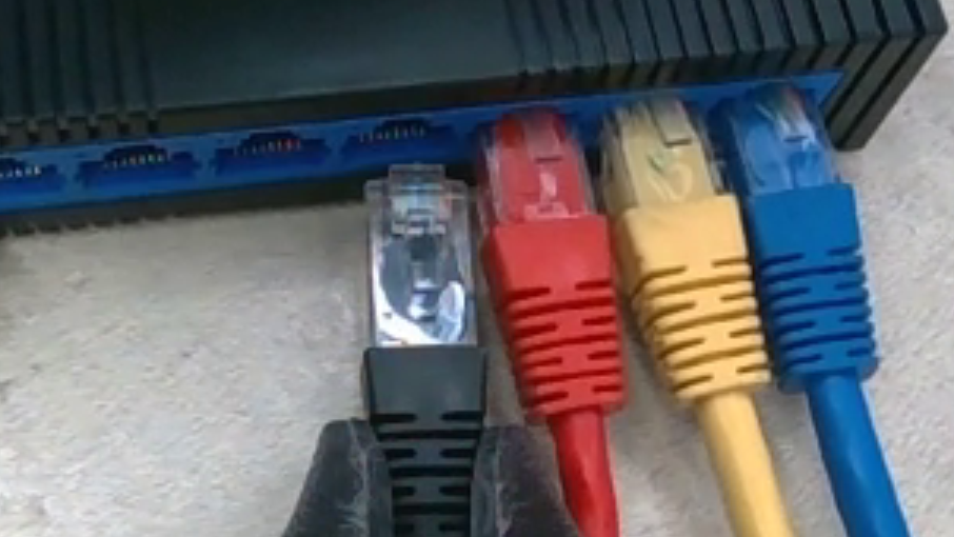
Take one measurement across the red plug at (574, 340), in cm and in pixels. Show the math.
True size: about 1.2 cm
Edges: (507, 347), (620, 336)
Size in pixels = sqrt((620 - 507)^2 + (347 - 336)^2) = 114 px
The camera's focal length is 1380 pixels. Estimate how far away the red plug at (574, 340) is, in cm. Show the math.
Depth = focal length * true size / size in pixels = 1380 * 1.2 / 114 = 14.5 cm
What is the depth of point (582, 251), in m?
0.15
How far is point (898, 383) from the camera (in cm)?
16.8
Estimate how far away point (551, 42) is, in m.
0.15
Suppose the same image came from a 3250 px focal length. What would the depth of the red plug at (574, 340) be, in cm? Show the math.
Depth = focal length * true size / size in pixels = 3250 * 1.2 / 114 = 34.2 cm
